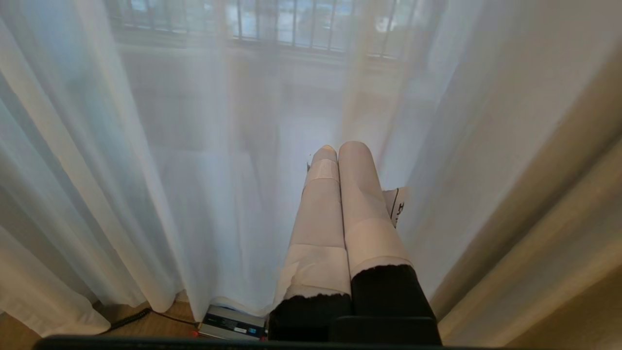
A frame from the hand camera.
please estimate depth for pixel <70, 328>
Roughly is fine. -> roughly 0.99 meters
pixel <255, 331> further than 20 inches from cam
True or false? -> true
